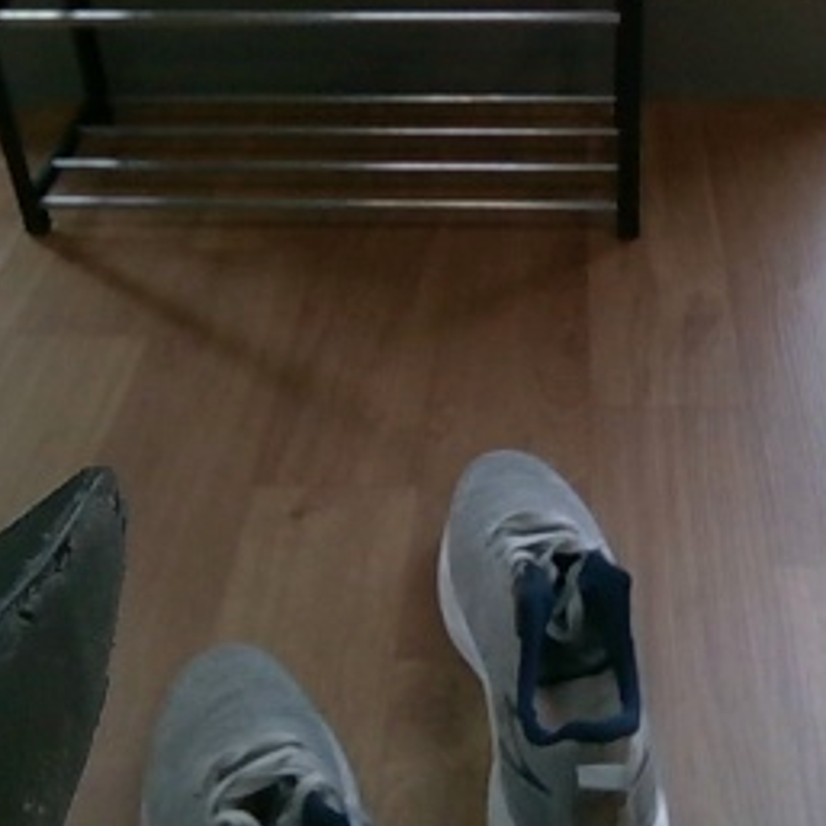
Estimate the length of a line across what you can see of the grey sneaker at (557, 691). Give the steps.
Physical size ≈ 7.3 cm
Opposite edges: (489, 703), (639, 678)
Size in the image = √((639 − 489)² + (703 − 678)²) = 152 px
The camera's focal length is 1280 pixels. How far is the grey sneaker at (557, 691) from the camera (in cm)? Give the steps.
Depth = focal length × physical size / size in the image = 1280 × 7.3 / 152 = 61.5 cm
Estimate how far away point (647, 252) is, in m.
1.05
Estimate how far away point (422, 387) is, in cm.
90.0
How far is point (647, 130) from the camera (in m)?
1.23
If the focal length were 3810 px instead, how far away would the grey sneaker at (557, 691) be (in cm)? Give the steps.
Depth = focal length × physical size / size in the image = 3810 × 7.3 / 152 = 183.0 cm
